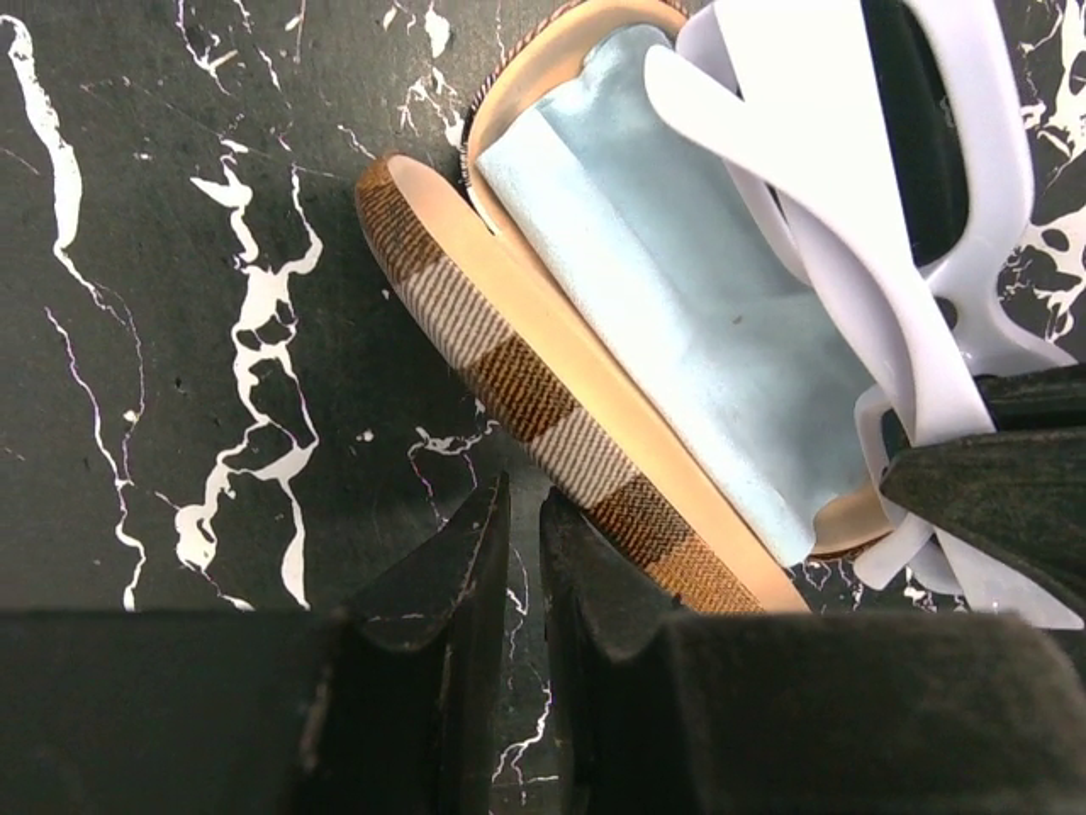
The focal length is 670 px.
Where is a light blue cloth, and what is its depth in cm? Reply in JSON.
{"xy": [662, 289], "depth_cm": 17.5}
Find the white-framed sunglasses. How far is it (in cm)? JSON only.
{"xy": [849, 187], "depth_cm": 10.3}
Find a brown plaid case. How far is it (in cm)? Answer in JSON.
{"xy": [509, 365], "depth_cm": 10.6}
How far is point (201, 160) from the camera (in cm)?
15.6
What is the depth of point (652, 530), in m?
0.117
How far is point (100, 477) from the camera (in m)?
0.178
